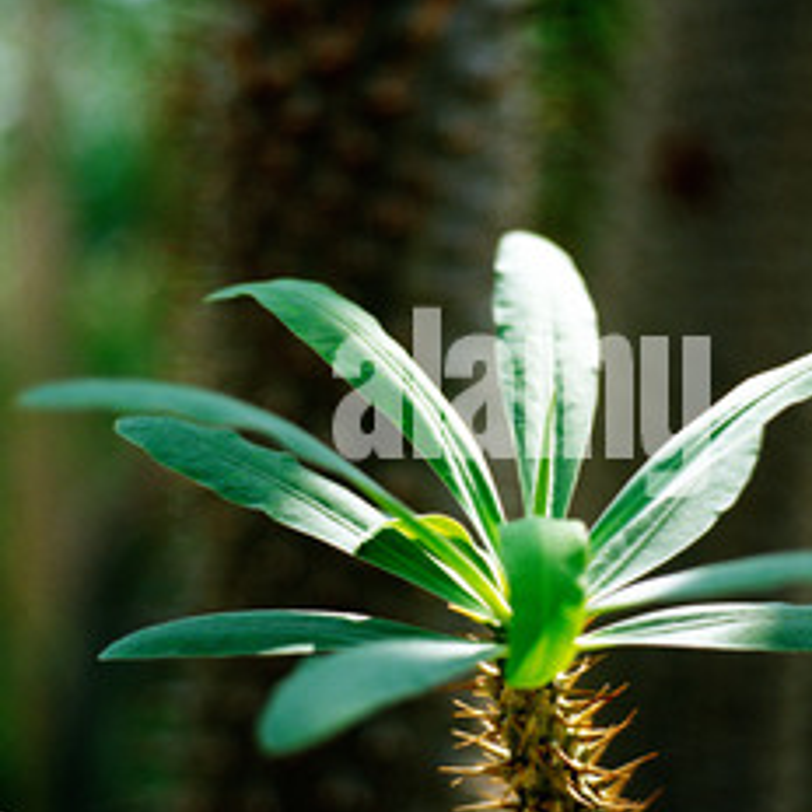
| the elongated green leaf @ <204, 414> depth (from camera) | 49.9 centimeters |
